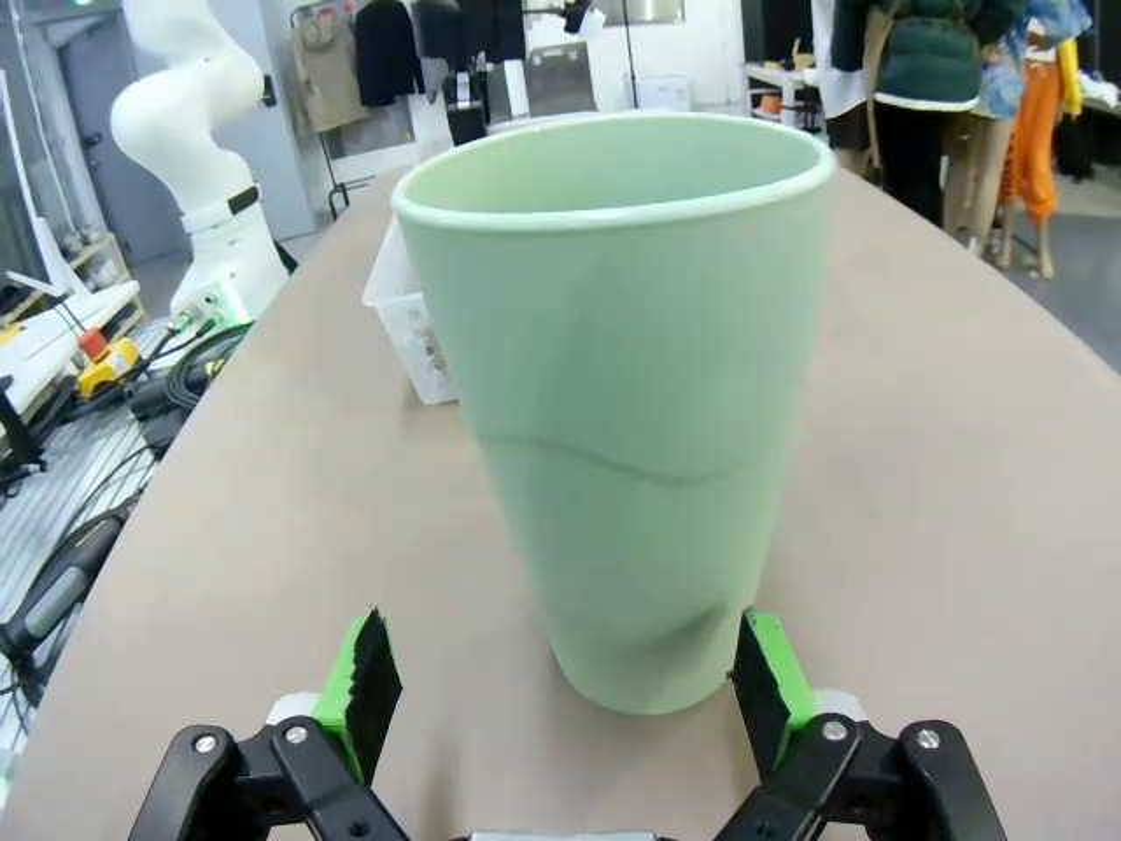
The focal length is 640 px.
<question>Could you tell me the width of the green cup in cm?</question>
<answer>7.2</answer>
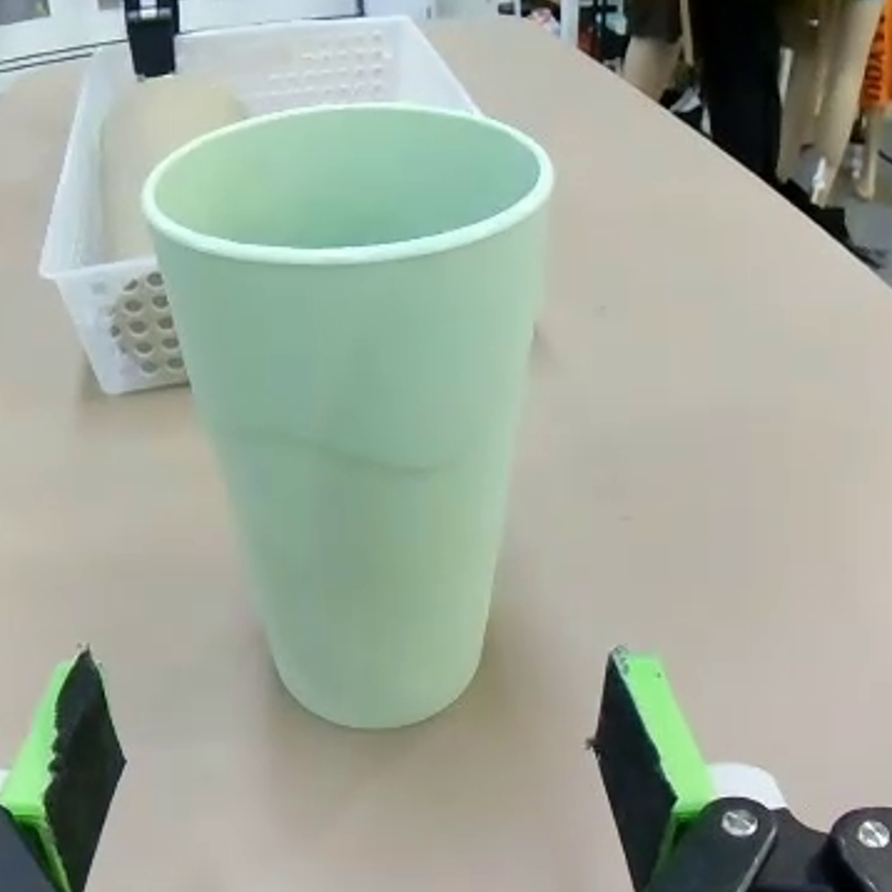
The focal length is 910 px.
<question>Could you tell me the width of the green tumbler in cm?</question>
<answer>7.4</answer>
